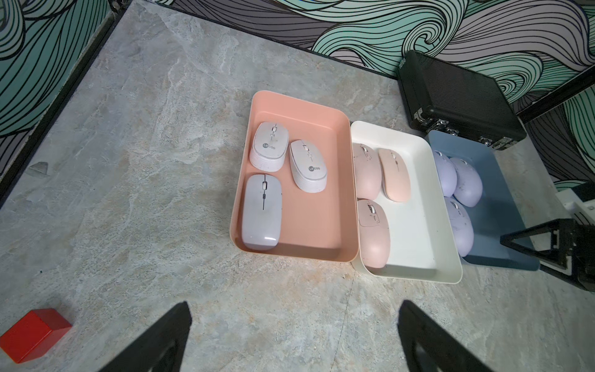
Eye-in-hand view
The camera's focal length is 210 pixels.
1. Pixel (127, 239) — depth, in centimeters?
roughly 26.6 cm
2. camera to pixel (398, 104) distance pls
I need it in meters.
roughly 0.513 m
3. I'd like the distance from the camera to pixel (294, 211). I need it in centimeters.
roughly 33.7 cm
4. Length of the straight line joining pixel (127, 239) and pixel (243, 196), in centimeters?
roughly 15.4 cm
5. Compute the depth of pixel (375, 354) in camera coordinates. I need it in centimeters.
roughly 28.9 cm
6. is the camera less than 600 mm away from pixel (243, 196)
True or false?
true
